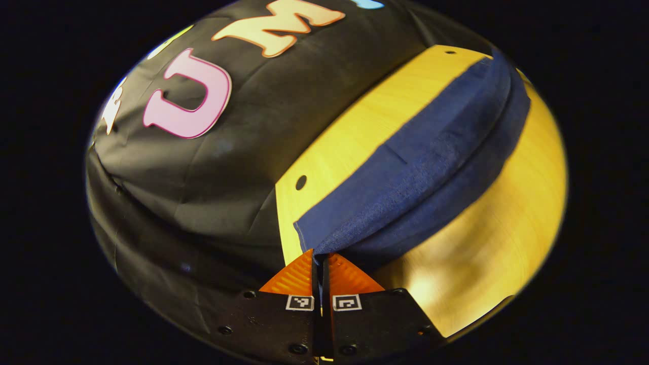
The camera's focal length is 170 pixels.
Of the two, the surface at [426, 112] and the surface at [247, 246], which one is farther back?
I'd go with the surface at [247, 246].
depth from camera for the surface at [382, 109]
40.3 cm.
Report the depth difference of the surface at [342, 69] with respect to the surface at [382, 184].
The surface at [342, 69] is farther by 10.4 cm.
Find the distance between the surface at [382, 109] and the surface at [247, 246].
I get 88.5 cm.
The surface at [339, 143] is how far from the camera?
47.3 cm from the camera.
